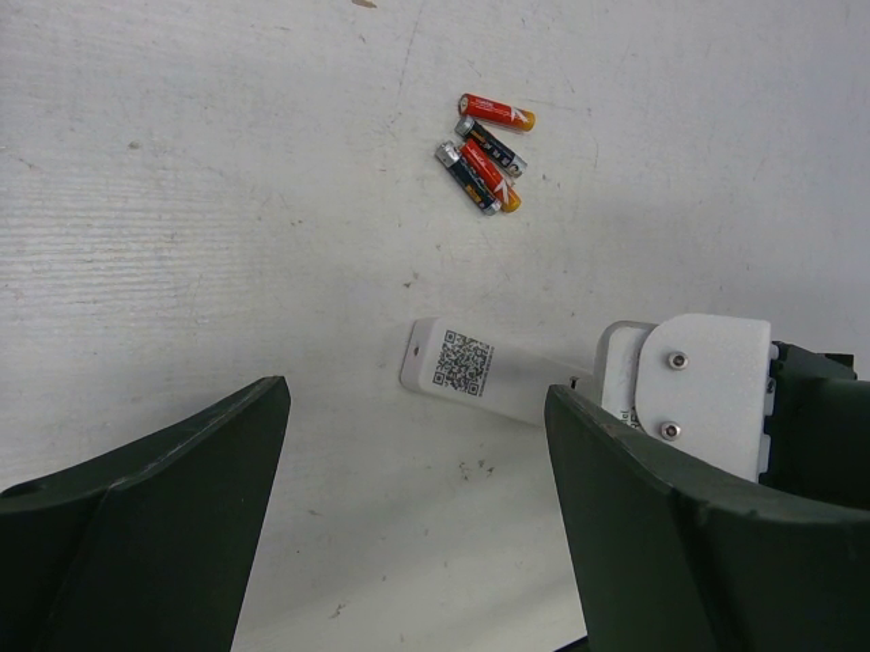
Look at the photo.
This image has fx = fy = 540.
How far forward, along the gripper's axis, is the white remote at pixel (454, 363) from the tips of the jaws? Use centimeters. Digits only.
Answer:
6.4
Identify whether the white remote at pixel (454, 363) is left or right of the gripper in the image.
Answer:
right
